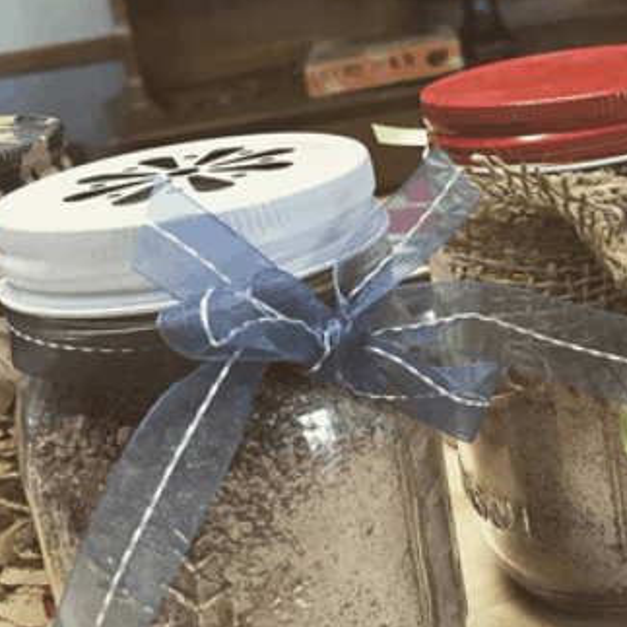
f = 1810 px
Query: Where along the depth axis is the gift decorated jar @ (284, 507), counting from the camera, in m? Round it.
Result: 0.37 m
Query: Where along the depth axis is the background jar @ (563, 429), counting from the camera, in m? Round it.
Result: 0.43 m
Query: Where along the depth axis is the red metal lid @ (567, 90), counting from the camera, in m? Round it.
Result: 0.41 m
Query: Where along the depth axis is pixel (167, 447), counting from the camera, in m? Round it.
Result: 0.36 m
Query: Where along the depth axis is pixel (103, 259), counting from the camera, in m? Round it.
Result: 0.35 m
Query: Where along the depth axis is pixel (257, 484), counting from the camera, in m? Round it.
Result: 0.37 m
